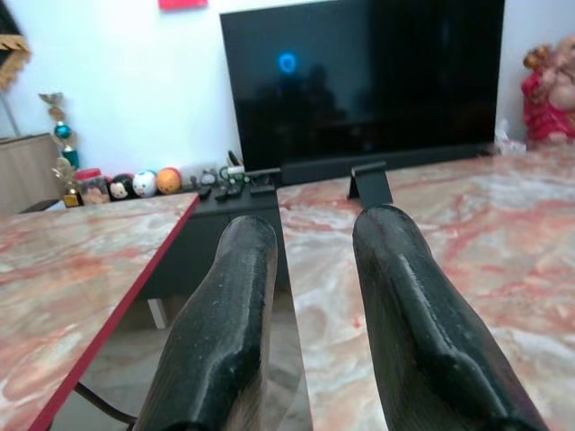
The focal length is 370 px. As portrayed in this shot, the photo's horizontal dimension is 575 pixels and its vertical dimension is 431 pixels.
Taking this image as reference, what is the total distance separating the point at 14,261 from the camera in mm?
695

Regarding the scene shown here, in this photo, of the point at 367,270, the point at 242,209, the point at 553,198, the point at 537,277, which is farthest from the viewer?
the point at 242,209

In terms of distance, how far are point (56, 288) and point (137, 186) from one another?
3.604ft

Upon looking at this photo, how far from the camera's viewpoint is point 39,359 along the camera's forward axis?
413 millimetres

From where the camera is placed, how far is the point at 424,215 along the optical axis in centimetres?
64.1

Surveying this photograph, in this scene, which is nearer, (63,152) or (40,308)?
(40,308)

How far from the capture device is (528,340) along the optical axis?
1.111 feet

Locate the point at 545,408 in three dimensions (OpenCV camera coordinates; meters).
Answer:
(0.196, 0.146, 0.275)

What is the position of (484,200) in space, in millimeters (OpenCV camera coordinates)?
(363, -28, 668)

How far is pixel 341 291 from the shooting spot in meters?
0.458

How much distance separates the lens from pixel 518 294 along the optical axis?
1.321 feet

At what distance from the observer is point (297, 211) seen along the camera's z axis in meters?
0.760

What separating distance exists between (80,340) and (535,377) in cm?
47.8

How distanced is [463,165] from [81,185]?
1.444m

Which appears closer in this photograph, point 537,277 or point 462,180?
point 537,277

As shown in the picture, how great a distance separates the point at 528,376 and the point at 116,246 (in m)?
0.677

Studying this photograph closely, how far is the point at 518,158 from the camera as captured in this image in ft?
2.978

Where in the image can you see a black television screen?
(358,81)
